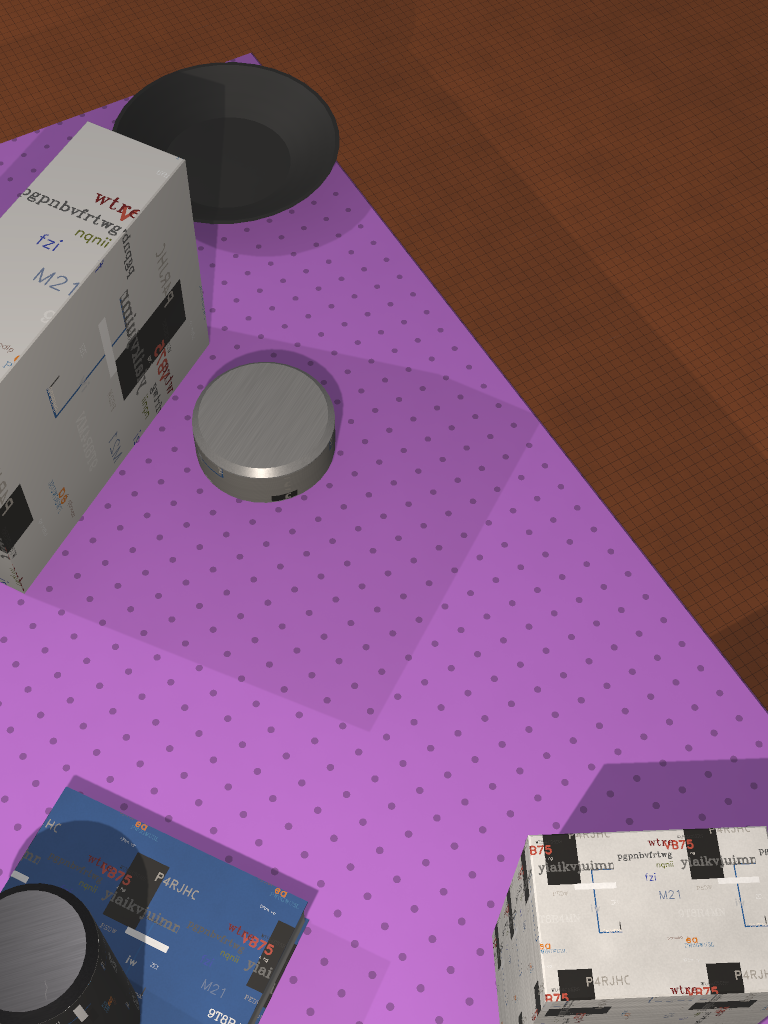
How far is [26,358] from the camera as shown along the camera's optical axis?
0.674 meters

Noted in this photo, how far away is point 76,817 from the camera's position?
67.8 centimetres

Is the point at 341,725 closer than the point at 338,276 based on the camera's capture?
Yes

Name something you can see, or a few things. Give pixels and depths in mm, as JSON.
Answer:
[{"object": "plate", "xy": [237, 137], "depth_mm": 973}]

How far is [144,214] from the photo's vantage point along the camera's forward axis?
2.379ft

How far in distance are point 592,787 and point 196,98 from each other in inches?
22.35

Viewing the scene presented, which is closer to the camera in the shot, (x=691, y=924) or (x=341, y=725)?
(x=691, y=924)

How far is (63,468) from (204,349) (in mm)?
153

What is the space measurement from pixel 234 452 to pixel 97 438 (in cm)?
7.9

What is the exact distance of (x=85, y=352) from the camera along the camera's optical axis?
72.8 centimetres

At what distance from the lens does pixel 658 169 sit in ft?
6.162

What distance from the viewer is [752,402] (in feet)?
5.485

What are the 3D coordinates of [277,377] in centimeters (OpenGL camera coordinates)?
(-6.4, 8.1, -82.2)

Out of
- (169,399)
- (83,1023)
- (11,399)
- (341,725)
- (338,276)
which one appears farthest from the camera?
(338,276)

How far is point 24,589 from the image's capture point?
0.777m

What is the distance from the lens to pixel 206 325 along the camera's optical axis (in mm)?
861

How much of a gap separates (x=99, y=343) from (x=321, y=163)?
275mm

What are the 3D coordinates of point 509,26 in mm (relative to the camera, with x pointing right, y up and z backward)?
(187, 722, -2027)
